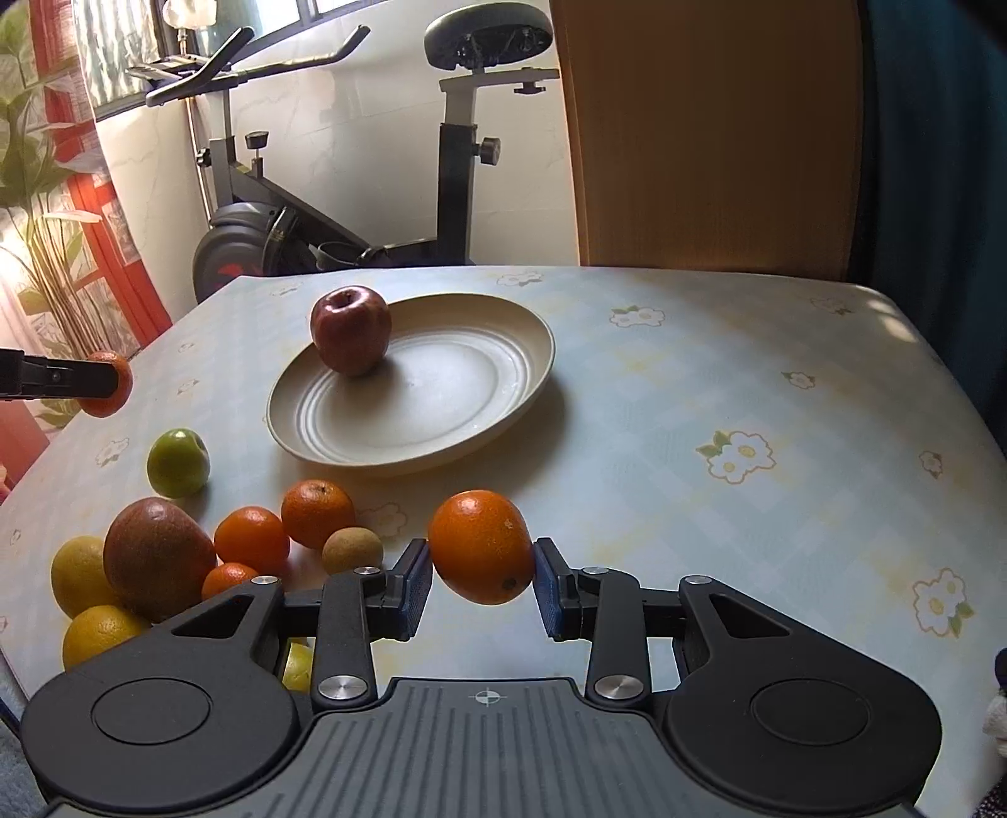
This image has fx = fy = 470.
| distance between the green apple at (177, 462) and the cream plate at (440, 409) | 177 millimeters |
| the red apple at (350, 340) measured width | 58 millimeters |
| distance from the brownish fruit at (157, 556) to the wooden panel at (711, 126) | 536 millimeters |
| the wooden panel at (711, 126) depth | 338 millimeters |
